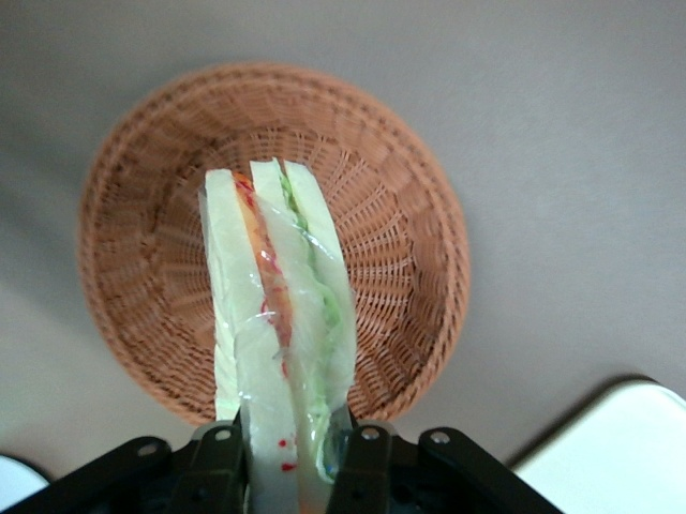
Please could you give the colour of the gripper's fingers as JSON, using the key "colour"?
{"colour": "black"}
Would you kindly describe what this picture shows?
A robot gripper holds a clear-wrapped sandwich over a round woven basket on a grey surface, with parts of white objects visible in the lower corners.
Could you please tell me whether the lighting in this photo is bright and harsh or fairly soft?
The lighting is fairly soft, with gentle shadows on the grey surface.
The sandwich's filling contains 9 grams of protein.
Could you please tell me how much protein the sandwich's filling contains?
9 grams
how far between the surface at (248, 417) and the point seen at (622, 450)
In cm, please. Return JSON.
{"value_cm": 39.0}
